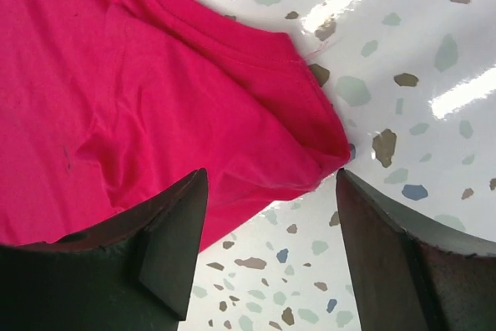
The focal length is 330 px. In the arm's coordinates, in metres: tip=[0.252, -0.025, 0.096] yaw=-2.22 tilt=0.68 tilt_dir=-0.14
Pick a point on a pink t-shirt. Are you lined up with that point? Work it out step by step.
Pink t-shirt: at (132, 88)
Spot straight below the gripper: (317, 128)
Gap right in the picture ≈ -0.154 m
Gap up in the picture ≈ 0.020 m
Picture right, in the arm's axes = (cos(yaw), sin(yaw)) = (cos(-2.22), sin(-2.22)) = (-0.605, -0.797)
Picture up, in the arm's axes = (-sin(yaw), cos(yaw)) = (0.797, -0.605)
Move = gap right × picture right + gap up × picture up = -0.154 × (-0.605, -0.797) + 0.020 × (0.797, -0.605) = (0.109, 0.111) m
Target = tip + move = (0.252, -0.025) + (0.109, 0.111) = (0.361, 0.086) m
Distance to move = √(0.109² + 0.111²) = 0.156 m
Lined up (within 0.02 m)? 0.156 ≥ 0.02, so no
